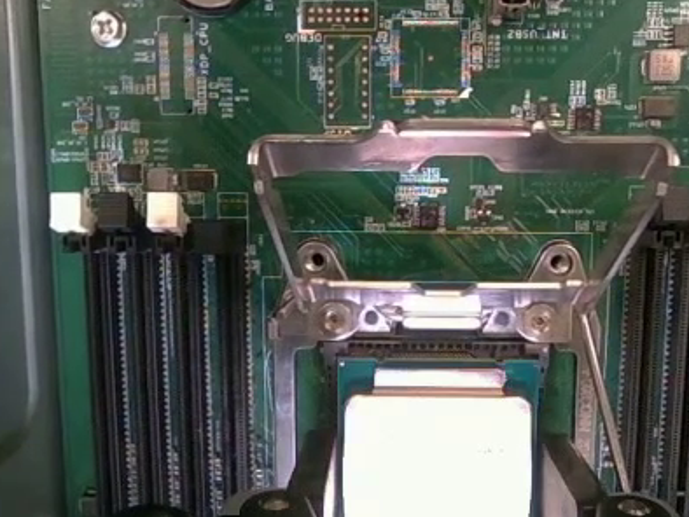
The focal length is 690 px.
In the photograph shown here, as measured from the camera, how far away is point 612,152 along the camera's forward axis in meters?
0.095

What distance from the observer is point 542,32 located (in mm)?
148

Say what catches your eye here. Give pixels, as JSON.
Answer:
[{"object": "cpu cover", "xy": [466, 154]}, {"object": "thin wire lever", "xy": [602, 392]}]

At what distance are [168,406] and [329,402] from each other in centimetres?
3.8

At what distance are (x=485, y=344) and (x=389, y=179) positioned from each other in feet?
0.141

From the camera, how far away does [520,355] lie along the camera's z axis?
0.499ft

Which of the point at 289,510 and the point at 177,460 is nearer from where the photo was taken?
the point at 289,510

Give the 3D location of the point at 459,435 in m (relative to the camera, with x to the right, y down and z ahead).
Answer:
(0.026, 0.039, 0.152)

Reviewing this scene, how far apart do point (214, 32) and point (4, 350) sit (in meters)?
0.083

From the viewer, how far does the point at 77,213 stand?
14.4cm

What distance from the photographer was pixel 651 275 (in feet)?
0.494

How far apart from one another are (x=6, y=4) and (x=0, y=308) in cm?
6.5

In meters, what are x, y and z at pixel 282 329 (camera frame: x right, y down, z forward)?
(-0.014, 0.016, 0.158)

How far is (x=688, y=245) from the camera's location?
0.469 feet

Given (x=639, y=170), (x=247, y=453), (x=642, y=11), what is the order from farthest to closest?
(x=247, y=453)
(x=642, y=11)
(x=639, y=170)

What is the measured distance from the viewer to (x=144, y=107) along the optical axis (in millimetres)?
158

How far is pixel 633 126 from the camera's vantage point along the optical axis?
0.149 m

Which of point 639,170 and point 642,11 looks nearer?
point 639,170
